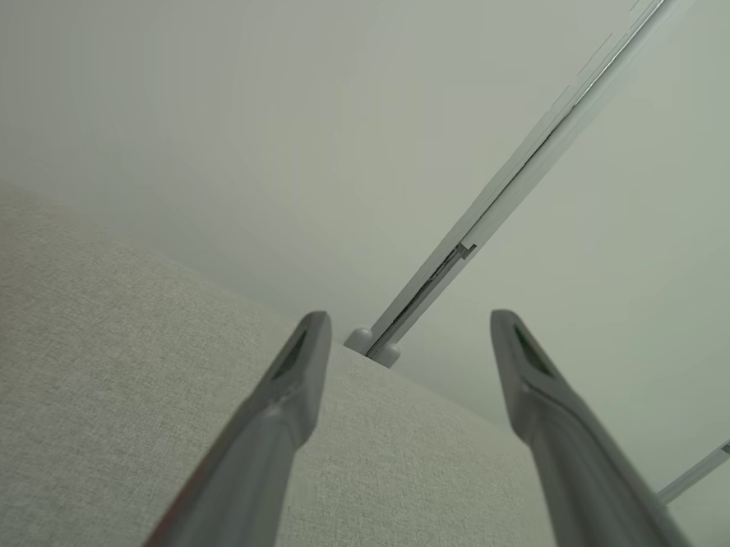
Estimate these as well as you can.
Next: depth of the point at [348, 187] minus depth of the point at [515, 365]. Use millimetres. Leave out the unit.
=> 612
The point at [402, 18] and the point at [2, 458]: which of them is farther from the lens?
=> point at [402, 18]
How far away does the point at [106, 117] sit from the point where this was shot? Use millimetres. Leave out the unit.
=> 641
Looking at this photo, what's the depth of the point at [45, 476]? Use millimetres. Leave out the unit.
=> 200
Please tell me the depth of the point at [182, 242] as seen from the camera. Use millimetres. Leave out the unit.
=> 729
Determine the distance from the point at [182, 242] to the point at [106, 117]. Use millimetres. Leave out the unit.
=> 210
